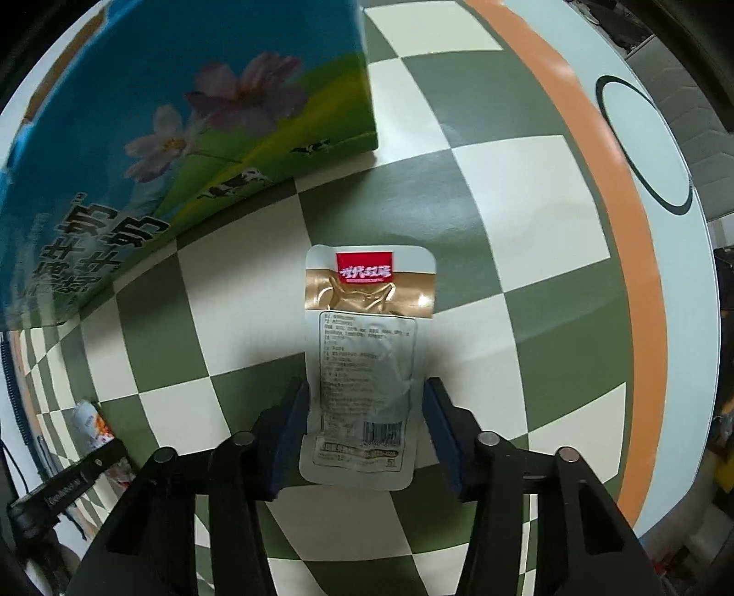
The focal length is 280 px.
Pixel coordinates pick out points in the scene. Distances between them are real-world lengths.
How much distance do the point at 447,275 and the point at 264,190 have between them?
0.297 ft

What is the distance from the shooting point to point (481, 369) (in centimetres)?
11.0

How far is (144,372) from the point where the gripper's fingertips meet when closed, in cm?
13.7

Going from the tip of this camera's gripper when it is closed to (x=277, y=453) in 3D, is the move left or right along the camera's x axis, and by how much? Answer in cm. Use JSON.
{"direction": "left", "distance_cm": 2.7}

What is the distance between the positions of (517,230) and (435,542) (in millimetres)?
168

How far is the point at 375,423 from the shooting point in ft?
0.382

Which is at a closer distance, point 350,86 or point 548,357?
point 350,86

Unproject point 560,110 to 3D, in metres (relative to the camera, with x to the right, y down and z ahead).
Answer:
(0.111, -0.114, 0.100)

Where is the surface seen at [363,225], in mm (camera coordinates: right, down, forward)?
(-1, -35, 114)

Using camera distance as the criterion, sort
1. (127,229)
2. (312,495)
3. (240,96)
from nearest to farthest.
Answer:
1. (240,96)
2. (127,229)
3. (312,495)

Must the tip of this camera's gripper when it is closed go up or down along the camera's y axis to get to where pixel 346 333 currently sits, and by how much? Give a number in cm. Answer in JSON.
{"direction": "up", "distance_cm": 2.7}

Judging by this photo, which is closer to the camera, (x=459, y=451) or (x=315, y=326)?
(x=459, y=451)

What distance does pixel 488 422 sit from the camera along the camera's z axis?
110 mm

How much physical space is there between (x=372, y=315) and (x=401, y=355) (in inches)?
0.80

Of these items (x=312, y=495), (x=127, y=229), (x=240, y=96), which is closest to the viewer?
(x=240, y=96)

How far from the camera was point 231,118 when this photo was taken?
63mm

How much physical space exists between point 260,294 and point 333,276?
0.113ft

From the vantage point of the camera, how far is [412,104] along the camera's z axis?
0.355ft

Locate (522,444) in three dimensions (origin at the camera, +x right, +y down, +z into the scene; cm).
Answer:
(7.5, 6.3, 10.9)

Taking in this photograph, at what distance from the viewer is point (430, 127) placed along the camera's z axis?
108 millimetres

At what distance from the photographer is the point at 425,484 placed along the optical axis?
11.7 cm

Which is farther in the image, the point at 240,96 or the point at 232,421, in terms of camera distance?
the point at 232,421

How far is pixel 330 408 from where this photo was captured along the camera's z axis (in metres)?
0.119

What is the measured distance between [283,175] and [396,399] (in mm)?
109

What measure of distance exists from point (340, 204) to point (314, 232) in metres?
0.017

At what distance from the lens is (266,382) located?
0.401 ft

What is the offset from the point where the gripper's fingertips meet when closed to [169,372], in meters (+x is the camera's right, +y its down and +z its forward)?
(-0.111, -0.002, 0.001)
